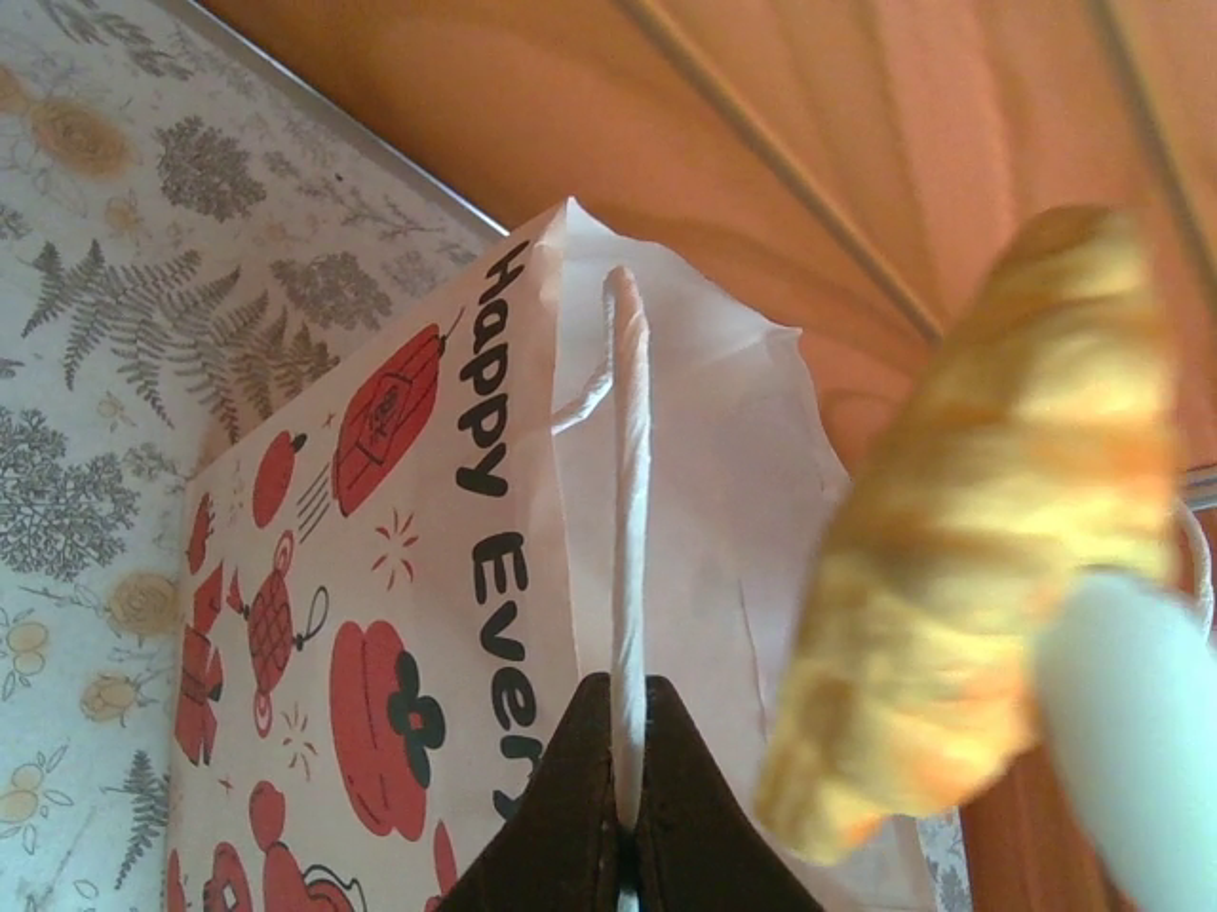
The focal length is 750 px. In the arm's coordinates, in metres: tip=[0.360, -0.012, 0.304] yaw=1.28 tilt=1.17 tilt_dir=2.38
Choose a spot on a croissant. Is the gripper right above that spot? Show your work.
Croissant: at (1023, 466)
Where the gripper would land: (47, 803)
Gap right in the picture ~ 0.053 m
Gap up in the picture ~ 0.040 m
Picture right, in the arm's axes = (cos(yaw), sin(yaw)) = (cos(1.28), sin(1.28)) = (0.287, 0.958)
Picture up, in the arm's axes = (-sin(yaw), cos(yaw)) = (-0.958, 0.287)
Move = gap right * picture right + gap up * picture up = 0.053 * (0.287, 0.958) + 0.040 * (-0.958, 0.287) = (-0.023, 0.062) m
Goal = tip + move = (0.360, -0.012) + (-0.023, 0.062) = (0.337, 0.050) m
Length of the move = sqrt((-0.023)**2 + 0.062**2) = 0.066 m
Lined up (within 0.02 m)? 0.066 >= 0.02, so no
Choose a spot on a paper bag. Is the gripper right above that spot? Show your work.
Paper bag: at (394, 574)
Where the gripper would land: (47, 803)
Gap right in the picture ~ 0.016 m
Gap up in the picture ~ 0.045 m
Picture right, in the arm's axes = (cos(yaw), sin(yaw)) = (cos(1.28), sin(1.28)) = (0.287, 0.958)
Picture up, in the arm's axes = (-sin(yaw), cos(yaw)) = (-0.958, 0.287)
Move = gap right * picture right + gap up * picture up = 0.016 * (0.287, 0.958) + 0.045 * (-0.958, 0.287) = (-0.039, 0.028) m
Goal = tip + move = (0.360, -0.012) + (-0.039, 0.028) = (0.321, 0.016) m
Length of the move = sqrt((-0.039)**2 + 0.028**2) = 0.048 m
Lined up (within 0.02 m)? 0.048 >= 0.02, so no
